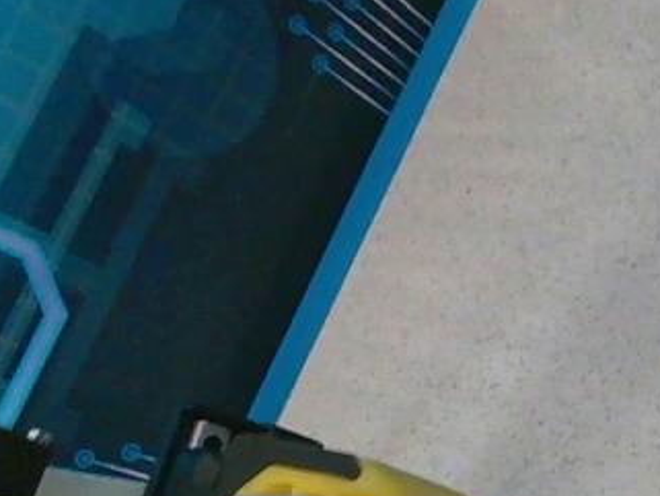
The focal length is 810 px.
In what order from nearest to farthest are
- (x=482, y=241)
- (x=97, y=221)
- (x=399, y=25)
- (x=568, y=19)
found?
(x=482, y=241), (x=568, y=19), (x=97, y=221), (x=399, y=25)

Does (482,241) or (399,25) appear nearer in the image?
(482,241)

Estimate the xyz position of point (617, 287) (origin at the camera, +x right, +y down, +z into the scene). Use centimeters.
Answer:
(19.6, 2.6, 52.9)

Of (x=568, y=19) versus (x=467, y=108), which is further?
(x=467, y=108)

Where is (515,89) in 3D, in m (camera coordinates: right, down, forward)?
(0.167, -0.142, 0.724)

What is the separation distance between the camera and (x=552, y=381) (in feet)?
1.76

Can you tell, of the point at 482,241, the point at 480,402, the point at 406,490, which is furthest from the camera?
the point at 482,241

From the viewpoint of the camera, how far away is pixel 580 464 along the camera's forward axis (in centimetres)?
48.7

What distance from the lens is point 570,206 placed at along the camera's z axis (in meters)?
0.60

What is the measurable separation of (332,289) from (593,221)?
0.32 meters

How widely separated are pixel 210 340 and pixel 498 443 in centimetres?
36.8

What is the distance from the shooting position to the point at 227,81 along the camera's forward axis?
0.81 meters

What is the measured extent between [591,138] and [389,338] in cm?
24.0

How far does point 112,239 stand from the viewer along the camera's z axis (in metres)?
0.77

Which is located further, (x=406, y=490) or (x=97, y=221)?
(x=97, y=221)

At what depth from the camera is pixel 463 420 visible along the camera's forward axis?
587mm

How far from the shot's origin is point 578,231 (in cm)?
58.2

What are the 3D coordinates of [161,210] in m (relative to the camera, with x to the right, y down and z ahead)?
(-0.155, -0.033, 0.791)

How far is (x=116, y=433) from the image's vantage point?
79.1cm

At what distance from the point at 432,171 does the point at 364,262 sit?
0.357ft

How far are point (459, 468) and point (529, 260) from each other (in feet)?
0.55

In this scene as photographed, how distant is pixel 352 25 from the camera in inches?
34.14
